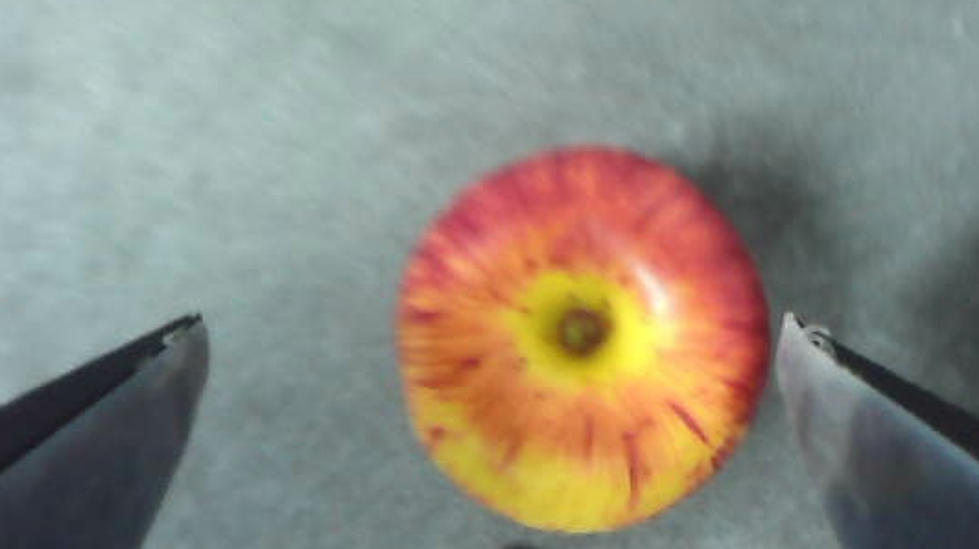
Query: open gripper how much for the apple located at (581, 332) (centimeters)? Roughly is fine. Digits only.
Result: 6
Query: What's the distance to the apple located at (581, 332) from the camera position (centimeters)? Roughly is fine. Digits only.
Result: 14
